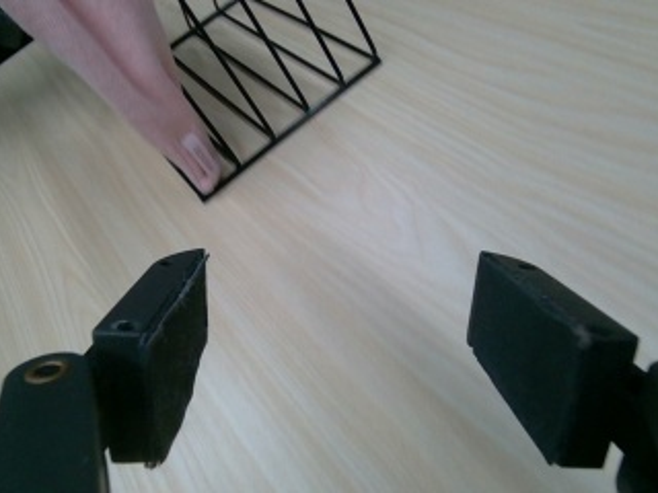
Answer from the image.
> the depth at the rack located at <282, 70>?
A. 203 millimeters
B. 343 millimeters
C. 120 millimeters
B
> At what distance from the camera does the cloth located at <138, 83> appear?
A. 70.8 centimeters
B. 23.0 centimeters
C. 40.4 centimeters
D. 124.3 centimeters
B
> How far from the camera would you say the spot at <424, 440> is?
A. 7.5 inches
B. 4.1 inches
A
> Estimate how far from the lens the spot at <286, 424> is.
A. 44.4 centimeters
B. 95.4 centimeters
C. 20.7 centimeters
C
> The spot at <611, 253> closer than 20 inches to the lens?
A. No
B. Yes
B
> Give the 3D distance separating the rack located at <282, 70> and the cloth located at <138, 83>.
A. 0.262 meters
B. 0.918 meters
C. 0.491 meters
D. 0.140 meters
D
